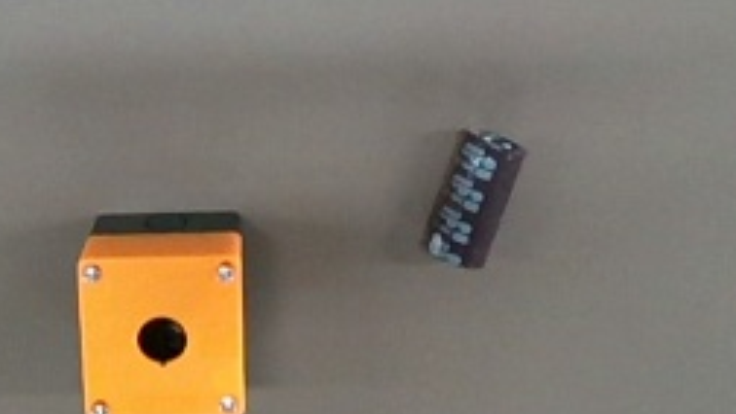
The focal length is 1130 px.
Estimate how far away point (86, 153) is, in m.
0.547
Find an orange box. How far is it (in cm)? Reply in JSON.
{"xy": [159, 272], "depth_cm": 49.7}
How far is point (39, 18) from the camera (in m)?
0.533
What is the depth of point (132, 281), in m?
0.497
